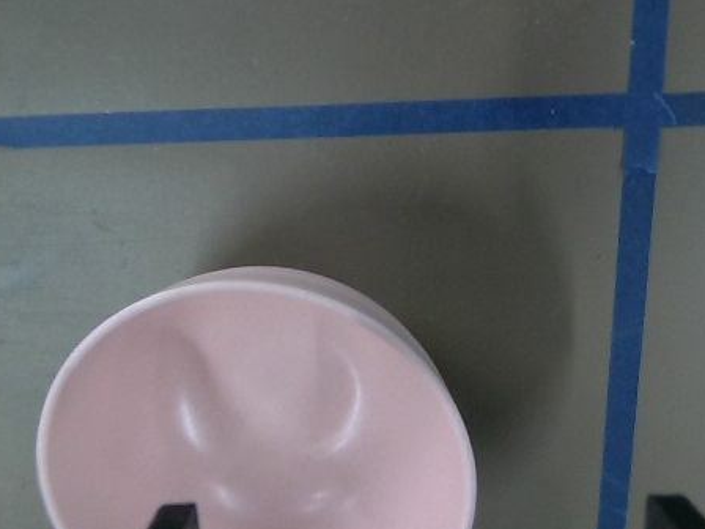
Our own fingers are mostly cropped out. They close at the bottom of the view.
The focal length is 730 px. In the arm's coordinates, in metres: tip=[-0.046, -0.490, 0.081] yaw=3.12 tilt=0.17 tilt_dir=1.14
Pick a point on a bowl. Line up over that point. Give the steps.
Bowl: pixel (260, 395)
Spot straight below the gripper: (418, 417)
Error right in the image ≈ -0.052 m
Error up in the image ≈ -0.010 m (as if seen from straight overhead; perspective puts the point's pixel above the landing spot)
Image right, in the arm's axes = (cos(yaw), sin(yaw)) = (cos(3.12), sin(3.12)) = (-1.000, 0.022)
Image up, in the arm's axes = (-sin(yaw), cos(yaw)) = (-0.022, -1.000)
Move = error right × image right + error up × image up = -0.052 × (-1.000, 0.022) + (-0.010) × (-0.022, -1.000) = (0.052, 0.009) m
Goal = tip + move = (-0.046, -0.490) + (0.052, 0.009) = (0.006, -0.481) m
Distance to move = √(0.052² + 0.009²) = 0.053 m
Lined up before moving (within 0.02 m)? 0.053 ≥ 0.02, so no
